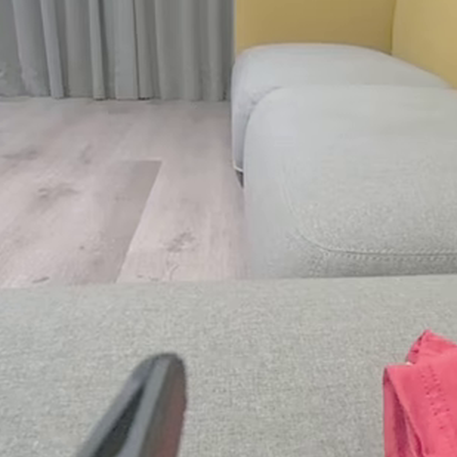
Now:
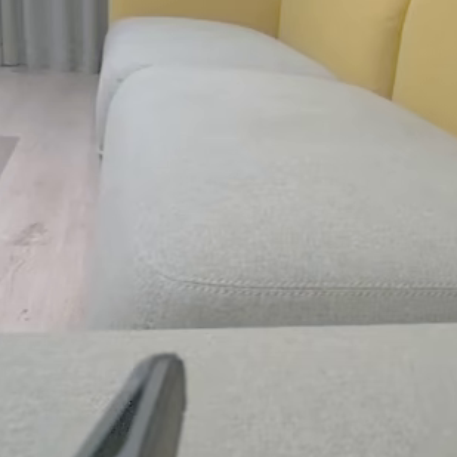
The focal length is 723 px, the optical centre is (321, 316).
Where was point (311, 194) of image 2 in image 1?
[440, 181]
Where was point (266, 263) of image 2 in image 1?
[406, 236]
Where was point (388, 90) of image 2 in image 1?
out of view
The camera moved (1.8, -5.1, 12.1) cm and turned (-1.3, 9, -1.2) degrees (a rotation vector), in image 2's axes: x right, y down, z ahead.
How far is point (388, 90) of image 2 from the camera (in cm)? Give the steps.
Same point in image 1: out of view, so can't triangulate
Depth ~ 163.5 cm
